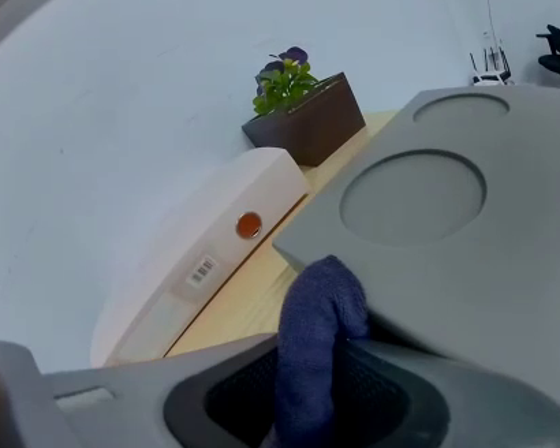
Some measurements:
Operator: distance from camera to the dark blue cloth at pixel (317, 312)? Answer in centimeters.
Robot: Close to 8.8 cm.
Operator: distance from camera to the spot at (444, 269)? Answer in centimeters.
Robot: Close to 5.9 cm.
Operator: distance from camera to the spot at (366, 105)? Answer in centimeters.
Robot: Close to 55.8 cm.
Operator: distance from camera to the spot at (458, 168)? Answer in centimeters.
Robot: Close to 8.5 cm.
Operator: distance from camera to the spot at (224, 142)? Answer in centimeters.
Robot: Close to 41.2 cm.
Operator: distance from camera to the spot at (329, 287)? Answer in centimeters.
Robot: Close to 9.2 cm.
